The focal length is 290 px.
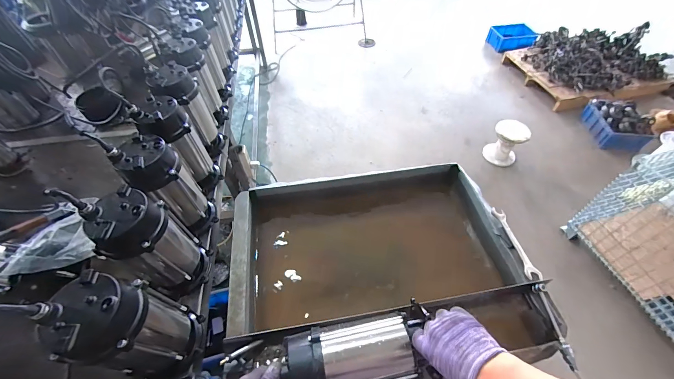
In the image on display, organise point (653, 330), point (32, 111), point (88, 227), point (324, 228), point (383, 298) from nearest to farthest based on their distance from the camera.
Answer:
point (88, 227) < point (383, 298) < point (324, 228) < point (32, 111) < point (653, 330)

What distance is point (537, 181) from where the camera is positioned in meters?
2.00

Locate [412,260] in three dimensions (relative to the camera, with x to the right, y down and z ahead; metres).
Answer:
(0.275, 0.260, 1.055)

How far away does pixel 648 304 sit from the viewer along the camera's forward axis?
4.399ft

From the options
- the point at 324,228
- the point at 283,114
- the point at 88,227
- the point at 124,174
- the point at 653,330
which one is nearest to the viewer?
the point at 88,227

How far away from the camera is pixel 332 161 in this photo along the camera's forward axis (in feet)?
6.76

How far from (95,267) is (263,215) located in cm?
45.6

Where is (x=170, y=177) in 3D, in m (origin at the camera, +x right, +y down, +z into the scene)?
(-0.379, -0.028, 0.654)

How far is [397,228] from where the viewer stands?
106.8 cm

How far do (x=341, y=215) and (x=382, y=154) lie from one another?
114.9 centimetres

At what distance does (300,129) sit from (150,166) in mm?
1736

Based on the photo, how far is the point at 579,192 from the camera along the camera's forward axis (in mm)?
1832

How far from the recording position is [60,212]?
0.82 m

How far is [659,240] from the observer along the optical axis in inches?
52.66

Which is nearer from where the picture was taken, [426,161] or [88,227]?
[88,227]

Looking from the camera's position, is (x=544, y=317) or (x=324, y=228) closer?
(x=544, y=317)

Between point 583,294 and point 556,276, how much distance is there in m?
0.15

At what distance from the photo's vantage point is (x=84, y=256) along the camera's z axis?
70.7 centimetres

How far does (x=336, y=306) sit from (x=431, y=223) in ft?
1.50

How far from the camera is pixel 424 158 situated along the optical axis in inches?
75.85

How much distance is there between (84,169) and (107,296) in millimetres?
819

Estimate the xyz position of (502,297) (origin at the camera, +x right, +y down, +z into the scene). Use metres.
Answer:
(0.405, 0.265, 0.705)

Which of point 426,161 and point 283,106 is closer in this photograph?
point 426,161
